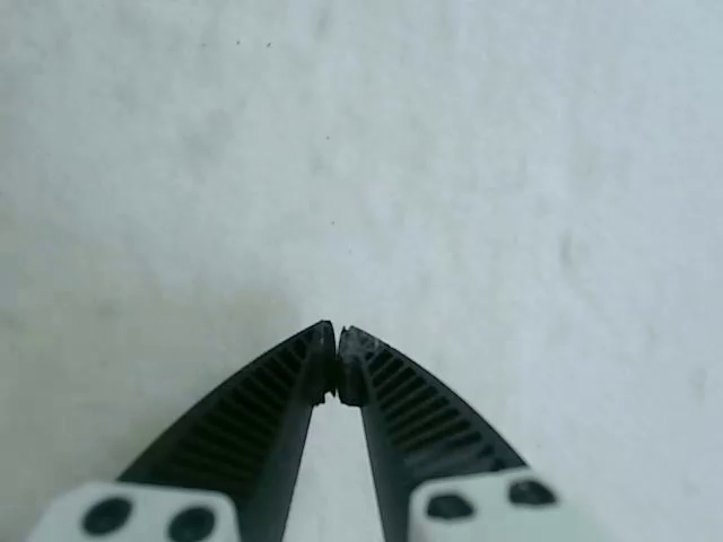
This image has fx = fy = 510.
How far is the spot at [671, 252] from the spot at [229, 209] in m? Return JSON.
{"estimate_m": 0.184}
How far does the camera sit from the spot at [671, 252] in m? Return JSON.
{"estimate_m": 0.220}
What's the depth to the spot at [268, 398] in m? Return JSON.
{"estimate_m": 0.104}
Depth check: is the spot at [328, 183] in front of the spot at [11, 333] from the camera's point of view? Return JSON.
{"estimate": false}
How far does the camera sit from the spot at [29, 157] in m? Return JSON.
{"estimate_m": 0.155}
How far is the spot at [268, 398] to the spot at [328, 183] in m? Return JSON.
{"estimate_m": 0.096}
